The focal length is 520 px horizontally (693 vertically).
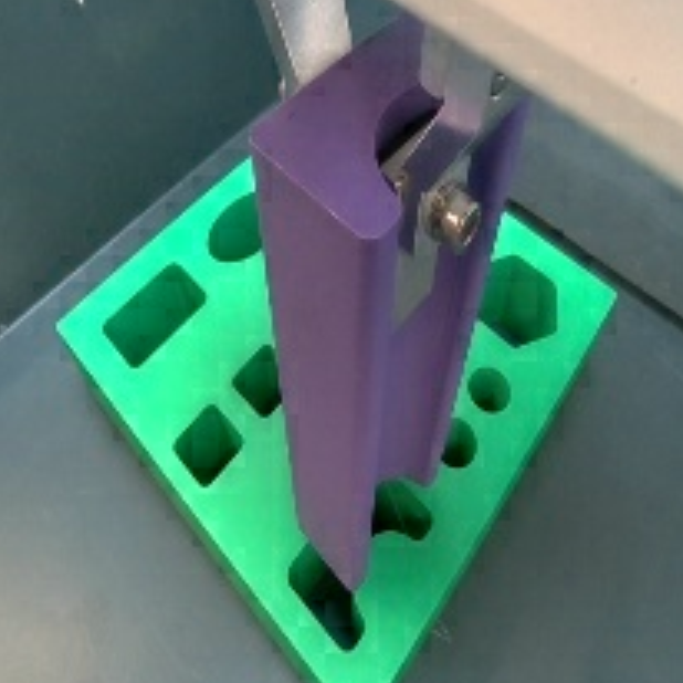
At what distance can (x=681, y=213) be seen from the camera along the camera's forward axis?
34.1cm

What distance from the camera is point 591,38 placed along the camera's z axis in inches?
2.63

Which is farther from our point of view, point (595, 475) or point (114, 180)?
point (114, 180)

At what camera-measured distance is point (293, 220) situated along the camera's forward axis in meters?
0.113

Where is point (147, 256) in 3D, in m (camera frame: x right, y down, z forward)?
(-0.117, -0.038, 0.313)

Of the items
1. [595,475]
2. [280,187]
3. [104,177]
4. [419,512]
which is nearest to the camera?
[280,187]

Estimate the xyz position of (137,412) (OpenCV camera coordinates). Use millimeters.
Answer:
(-104, 27, 263)

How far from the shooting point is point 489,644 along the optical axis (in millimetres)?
257

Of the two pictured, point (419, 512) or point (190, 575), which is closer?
point (419, 512)

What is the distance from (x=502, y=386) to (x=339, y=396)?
163 mm

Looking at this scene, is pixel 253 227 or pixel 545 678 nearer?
pixel 545 678

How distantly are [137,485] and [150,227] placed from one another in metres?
0.163

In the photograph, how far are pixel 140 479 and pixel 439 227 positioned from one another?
24.2cm

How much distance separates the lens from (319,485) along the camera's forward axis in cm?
17.7

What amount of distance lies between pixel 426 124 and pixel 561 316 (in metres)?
0.199

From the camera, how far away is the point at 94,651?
0.840 ft

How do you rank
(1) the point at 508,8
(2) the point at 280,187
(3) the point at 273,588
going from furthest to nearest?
(3) the point at 273,588 > (2) the point at 280,187 > (1) the point at 508,8

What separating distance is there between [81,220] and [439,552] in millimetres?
301

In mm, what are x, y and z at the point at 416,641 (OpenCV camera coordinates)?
(31, 94, 212)

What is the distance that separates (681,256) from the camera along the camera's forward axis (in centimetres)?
34.2

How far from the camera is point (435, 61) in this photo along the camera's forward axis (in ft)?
0.376

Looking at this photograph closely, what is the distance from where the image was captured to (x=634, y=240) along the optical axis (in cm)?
35.6

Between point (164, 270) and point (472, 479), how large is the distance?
197mm
